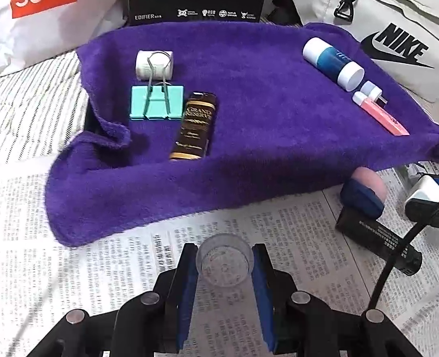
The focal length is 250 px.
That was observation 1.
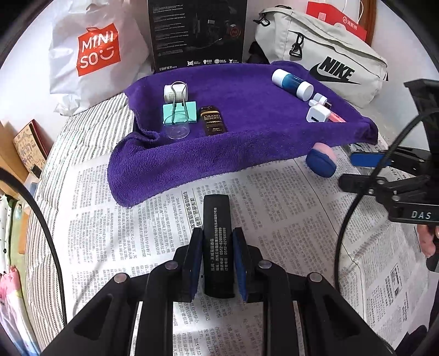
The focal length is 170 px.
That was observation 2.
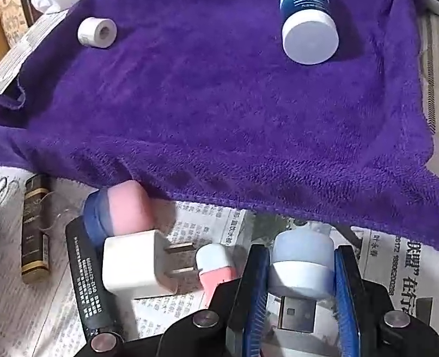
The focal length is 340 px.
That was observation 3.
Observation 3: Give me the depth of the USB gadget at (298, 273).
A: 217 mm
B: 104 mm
B: 104 mm
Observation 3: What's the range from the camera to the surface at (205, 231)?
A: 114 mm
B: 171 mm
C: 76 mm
B: 171 mm
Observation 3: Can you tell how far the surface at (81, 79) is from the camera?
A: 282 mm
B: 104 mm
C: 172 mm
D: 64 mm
A: 282 mm
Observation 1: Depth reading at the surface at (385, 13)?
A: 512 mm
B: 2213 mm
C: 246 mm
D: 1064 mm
C: 246 mm
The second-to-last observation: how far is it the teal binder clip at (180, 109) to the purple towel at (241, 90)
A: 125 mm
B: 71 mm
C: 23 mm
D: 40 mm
A: 125 mm
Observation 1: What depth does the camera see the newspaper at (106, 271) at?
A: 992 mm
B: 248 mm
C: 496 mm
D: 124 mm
D: 124 mm
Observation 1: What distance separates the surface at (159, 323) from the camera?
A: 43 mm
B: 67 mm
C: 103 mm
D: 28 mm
B: 67 mm
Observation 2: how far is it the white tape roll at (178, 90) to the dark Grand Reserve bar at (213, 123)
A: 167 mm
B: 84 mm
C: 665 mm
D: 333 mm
B: 84 mm
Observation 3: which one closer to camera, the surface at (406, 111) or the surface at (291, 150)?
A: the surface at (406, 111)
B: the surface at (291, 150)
A: the surface at (406, 111)
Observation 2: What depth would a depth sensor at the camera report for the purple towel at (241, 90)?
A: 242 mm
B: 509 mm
A: 242 mm
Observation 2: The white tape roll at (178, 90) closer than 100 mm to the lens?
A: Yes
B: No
B: No
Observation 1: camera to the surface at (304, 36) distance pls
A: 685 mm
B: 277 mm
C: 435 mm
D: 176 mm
B: 277 mm
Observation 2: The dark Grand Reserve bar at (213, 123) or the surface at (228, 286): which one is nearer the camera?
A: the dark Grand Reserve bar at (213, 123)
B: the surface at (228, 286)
B: the surface at (228, 286)
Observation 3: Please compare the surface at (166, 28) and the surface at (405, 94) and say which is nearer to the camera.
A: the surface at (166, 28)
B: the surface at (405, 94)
B: the surface at (405, 94)
